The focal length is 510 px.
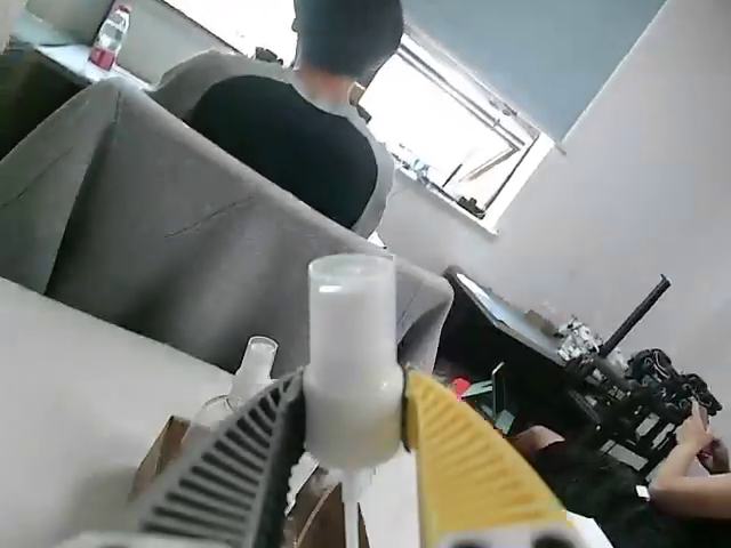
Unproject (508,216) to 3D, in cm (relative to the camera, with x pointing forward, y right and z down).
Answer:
(223.2, 61.3, -25.1)

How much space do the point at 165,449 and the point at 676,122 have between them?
243.8 cm

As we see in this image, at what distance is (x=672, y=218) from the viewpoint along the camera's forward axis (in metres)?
2.304

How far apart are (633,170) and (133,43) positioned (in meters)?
2.011

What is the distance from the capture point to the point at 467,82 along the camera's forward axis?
2.054 meters

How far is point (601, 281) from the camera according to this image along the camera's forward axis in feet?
7.775

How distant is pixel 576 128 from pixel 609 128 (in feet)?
0.477

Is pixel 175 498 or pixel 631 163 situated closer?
pixel 175 498

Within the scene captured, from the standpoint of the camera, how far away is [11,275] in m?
0.487

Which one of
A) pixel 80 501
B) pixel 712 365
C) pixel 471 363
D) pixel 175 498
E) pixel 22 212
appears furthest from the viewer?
pixel 712 365

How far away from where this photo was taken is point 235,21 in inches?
70.53

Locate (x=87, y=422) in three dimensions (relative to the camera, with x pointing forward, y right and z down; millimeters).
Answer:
(395, -214, 114)

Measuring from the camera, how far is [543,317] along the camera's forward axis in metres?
2.309

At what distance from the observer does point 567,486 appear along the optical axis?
61.06 inches

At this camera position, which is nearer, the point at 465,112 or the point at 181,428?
the point at 181,428

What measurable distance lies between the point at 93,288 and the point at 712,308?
2.711 metres

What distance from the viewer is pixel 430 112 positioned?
6.799 ft
